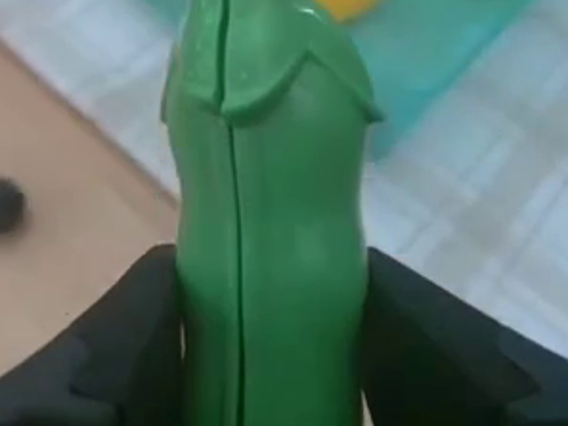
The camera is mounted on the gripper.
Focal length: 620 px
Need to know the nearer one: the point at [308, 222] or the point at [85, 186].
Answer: The nearer one is the point at [308, 222].
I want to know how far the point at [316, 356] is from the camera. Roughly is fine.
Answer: The depth is 4 inches.
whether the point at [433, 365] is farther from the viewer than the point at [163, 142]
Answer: no
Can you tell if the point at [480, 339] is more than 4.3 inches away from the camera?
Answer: no
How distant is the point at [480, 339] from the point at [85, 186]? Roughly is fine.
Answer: Roughly 9 inches.
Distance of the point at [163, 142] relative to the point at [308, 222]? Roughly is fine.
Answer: I'd say 8 inches.
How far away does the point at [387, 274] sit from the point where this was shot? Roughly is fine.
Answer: Depth: 4 inches.
